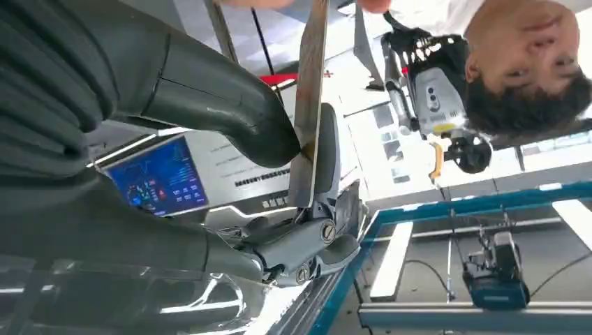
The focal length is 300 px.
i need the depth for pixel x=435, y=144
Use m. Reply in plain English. Seen from the camera, pixel x=435, y=144 lies at a depth of 1.689 meters.
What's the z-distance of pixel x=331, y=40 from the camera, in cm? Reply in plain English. In camera coordinates, pixel x=331, y=40 has a depth of 472.6 centimeters.
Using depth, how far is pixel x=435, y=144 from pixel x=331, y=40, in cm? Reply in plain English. As the crow flies, pixel x=435, y=144 to pixel x=331, y=40 is 358.7 centimeters.
